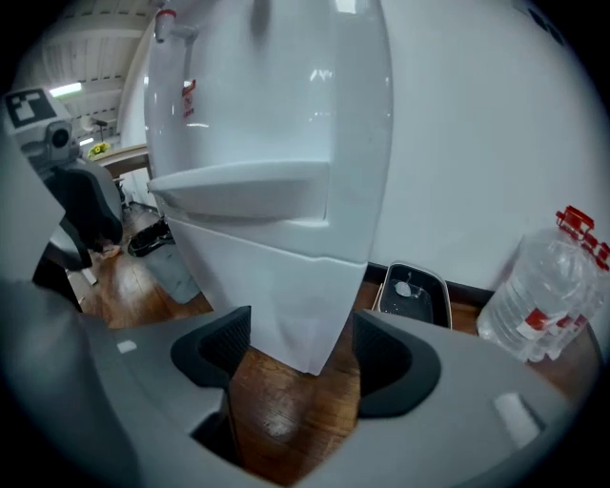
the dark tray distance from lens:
33 cm.
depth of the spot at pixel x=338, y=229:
8 cm.
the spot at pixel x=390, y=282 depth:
35 cm.
